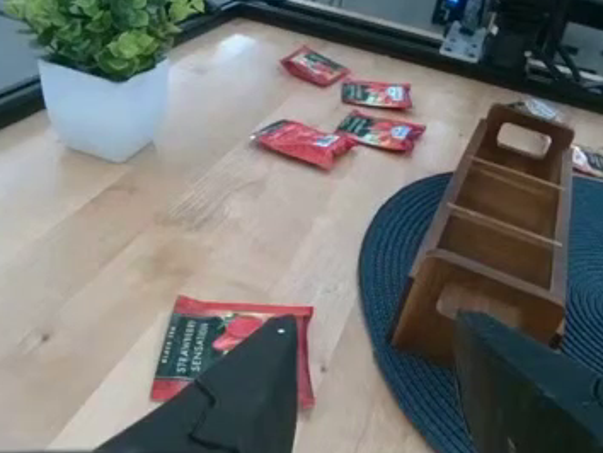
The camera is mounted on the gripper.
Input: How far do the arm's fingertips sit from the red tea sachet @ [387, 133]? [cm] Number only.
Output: 42.5
